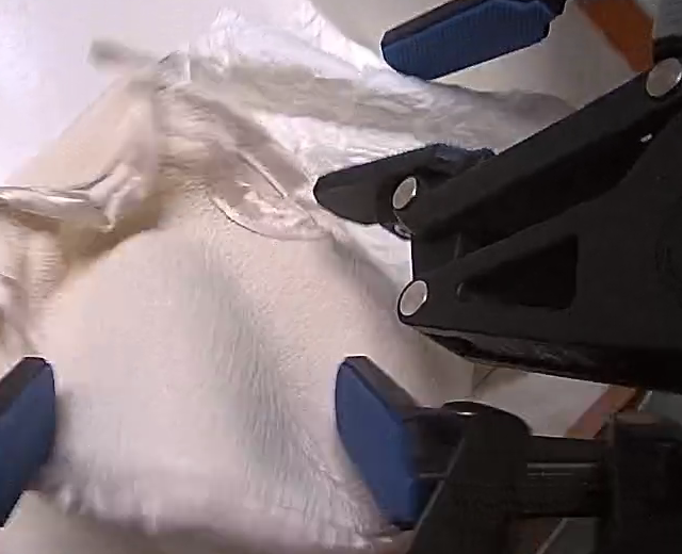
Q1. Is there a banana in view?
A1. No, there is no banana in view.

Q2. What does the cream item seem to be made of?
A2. It seems to be made of soft fabric.

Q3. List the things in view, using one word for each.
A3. Cloth, plastic, grippers

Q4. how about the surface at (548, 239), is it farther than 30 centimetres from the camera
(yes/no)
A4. no

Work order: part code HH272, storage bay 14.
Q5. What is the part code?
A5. The part code is HH272.

